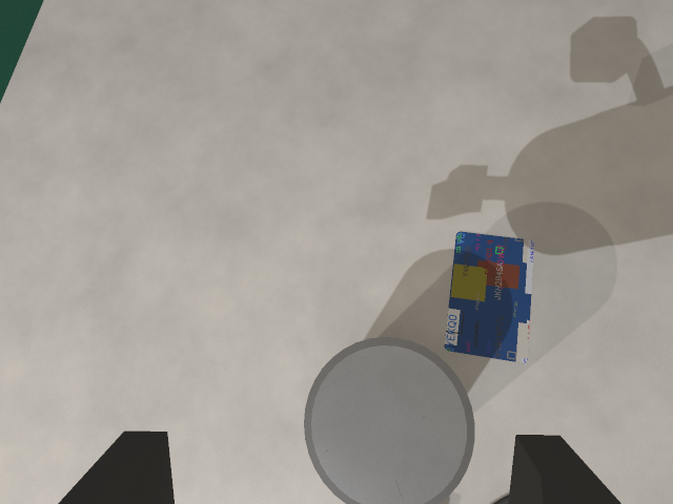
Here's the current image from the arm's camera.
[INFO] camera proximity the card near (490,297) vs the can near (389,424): can
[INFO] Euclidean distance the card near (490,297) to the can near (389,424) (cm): 14.9
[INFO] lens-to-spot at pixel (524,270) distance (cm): 30.2
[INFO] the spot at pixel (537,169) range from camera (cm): 32.1
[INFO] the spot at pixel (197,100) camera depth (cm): 37.4
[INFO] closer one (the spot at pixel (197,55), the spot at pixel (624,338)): spot at pixel (624,338)
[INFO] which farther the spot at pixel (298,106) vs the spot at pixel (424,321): spot at pixel (298,106)
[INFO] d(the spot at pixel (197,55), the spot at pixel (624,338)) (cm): 40.4
